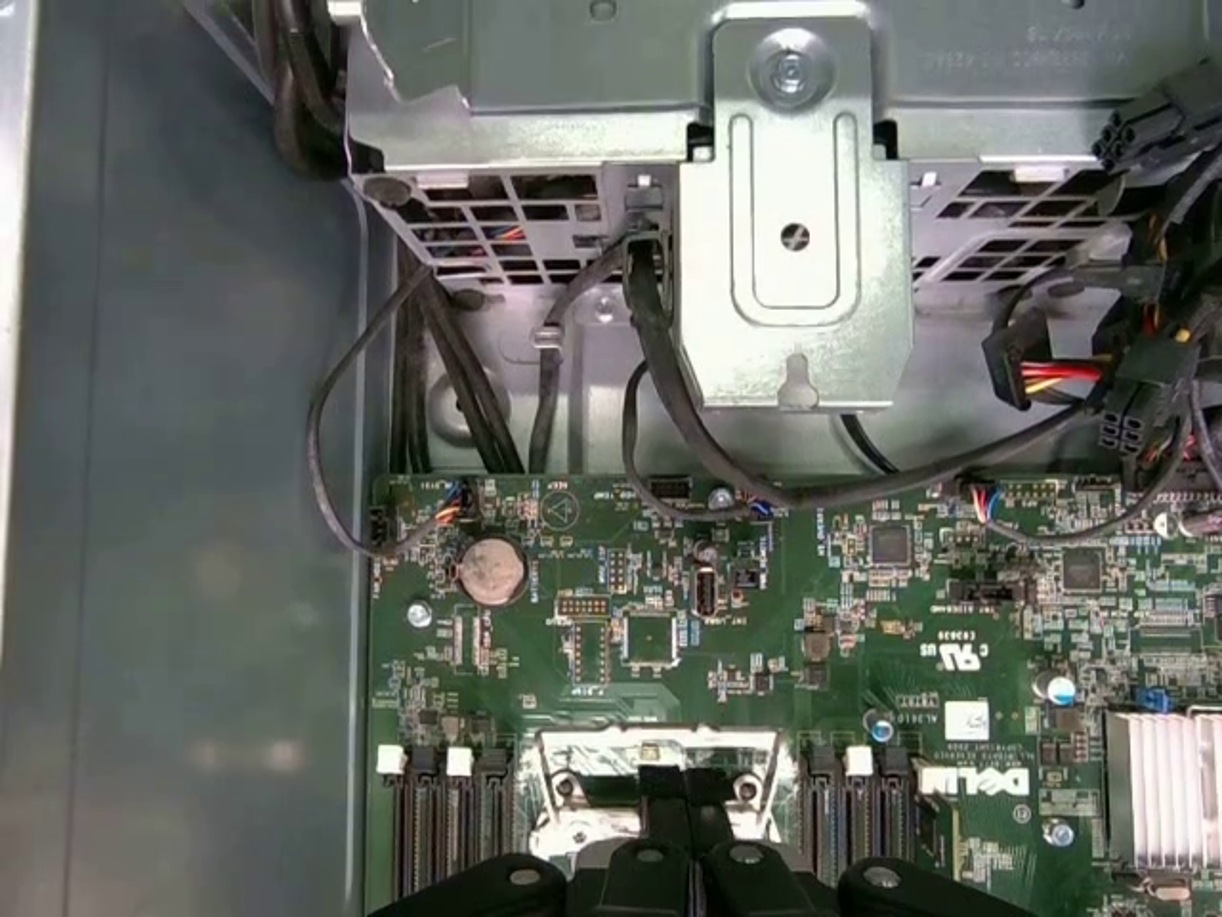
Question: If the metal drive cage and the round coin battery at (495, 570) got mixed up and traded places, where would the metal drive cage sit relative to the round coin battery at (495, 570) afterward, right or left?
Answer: Left

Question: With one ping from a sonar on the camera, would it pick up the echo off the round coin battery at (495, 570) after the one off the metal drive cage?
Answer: Yes

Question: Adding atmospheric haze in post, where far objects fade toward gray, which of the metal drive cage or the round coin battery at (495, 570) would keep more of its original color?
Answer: The metal drive cage

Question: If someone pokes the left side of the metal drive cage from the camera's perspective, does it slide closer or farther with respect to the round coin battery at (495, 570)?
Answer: Farther

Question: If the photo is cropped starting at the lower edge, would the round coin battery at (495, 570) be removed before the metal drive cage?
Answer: Yes

